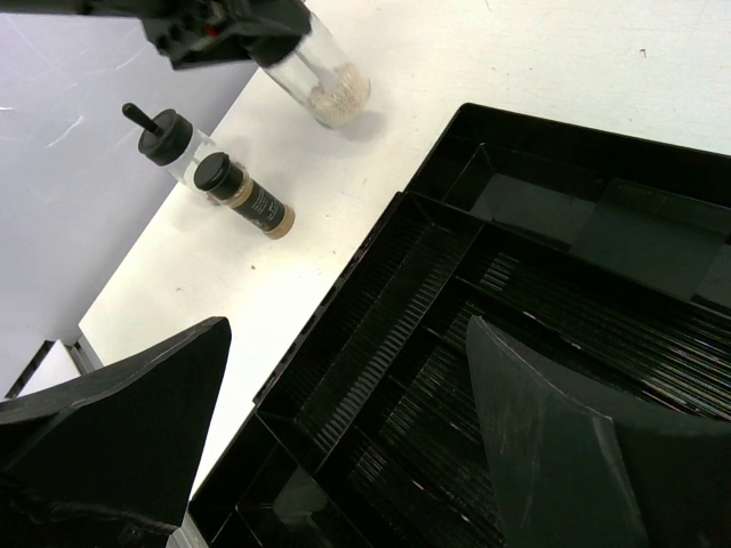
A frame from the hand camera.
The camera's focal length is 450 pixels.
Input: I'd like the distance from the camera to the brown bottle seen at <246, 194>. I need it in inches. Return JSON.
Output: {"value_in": 17.0}
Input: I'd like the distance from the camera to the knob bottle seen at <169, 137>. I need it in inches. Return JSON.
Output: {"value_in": 18.9}
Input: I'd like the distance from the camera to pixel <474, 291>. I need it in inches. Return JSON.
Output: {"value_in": 12.6}
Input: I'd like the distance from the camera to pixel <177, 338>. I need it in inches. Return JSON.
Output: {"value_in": 4.8}
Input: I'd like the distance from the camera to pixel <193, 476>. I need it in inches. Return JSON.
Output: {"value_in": 4.8}
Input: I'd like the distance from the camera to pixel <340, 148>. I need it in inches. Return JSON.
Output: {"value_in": 19.5}
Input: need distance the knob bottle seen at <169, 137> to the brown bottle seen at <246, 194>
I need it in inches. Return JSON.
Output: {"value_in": 5.1}
